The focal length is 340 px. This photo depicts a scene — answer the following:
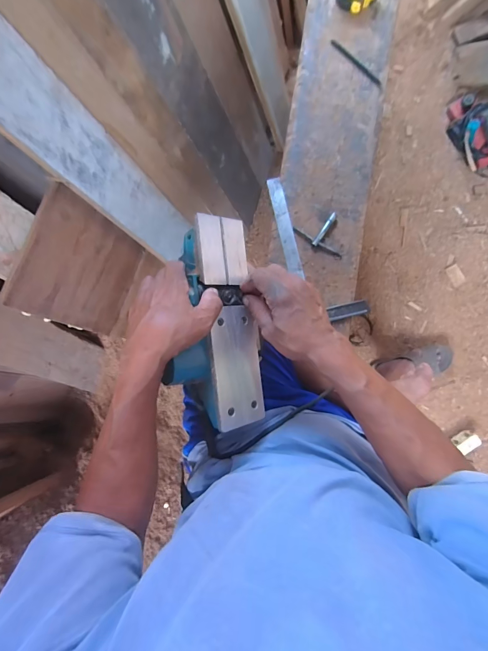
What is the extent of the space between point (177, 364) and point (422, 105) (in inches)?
57.00

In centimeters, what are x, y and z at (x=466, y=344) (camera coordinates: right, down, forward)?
(78.8, 6.7, 118.5)

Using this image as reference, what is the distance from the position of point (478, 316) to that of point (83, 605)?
4.500 ft

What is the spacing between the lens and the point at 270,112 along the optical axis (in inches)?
40.80

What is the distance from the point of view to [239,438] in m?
0.491

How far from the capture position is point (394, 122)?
126.2 cm

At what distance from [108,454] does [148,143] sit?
1.973ft

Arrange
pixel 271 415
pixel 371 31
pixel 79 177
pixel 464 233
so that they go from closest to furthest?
pixel 271 415, pixel 79 177, pixel 371 31, pixel 464 233

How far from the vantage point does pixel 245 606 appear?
0.741ft

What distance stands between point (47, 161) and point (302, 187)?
44.6cm

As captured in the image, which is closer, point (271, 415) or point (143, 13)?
point (271, 415)

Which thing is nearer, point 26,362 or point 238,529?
point 238,529

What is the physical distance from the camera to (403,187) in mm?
1267

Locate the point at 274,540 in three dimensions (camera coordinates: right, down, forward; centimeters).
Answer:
(2.6, 18.2, 28.5)

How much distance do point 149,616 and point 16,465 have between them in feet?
3.004

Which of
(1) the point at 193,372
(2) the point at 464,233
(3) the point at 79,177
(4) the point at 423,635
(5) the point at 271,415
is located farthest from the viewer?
(2) the point at 464,233

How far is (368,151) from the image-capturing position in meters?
0.666

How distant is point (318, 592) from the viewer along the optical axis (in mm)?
231

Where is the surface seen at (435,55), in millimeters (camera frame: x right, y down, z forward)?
(703, -992, 1234)

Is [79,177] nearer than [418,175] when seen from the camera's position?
Yes

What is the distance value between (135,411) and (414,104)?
150.4 cm

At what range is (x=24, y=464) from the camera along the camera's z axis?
94.5 centimetres

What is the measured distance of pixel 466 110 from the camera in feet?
3.941
